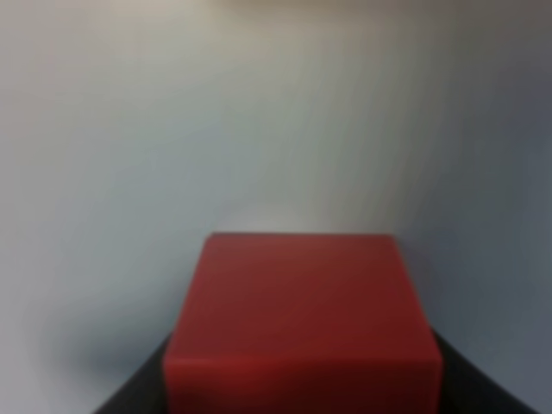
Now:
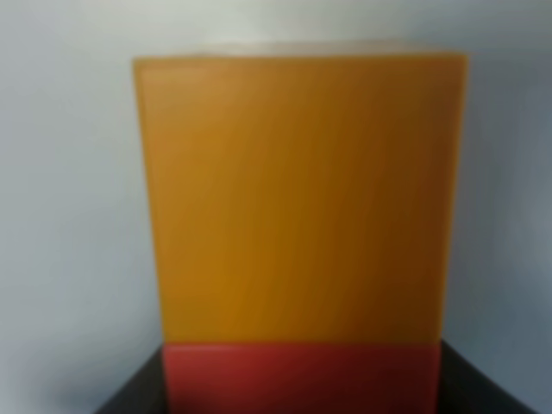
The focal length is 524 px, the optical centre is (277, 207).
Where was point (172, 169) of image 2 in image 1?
out of view
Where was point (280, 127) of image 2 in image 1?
out of view
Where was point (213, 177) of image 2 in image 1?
out of view
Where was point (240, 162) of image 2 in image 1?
out of view
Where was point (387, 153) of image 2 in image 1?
out of view
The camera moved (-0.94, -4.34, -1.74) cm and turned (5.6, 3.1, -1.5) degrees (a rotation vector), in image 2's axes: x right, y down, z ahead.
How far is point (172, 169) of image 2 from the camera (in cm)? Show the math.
Same point in image 1: out of view, so can't triangulate
Estimated depth ≈ 9.1 cm
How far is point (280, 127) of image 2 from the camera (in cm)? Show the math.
Same point in image 1: out of view, so can't triangulate
Estimated depth ≈ 8.9 cm
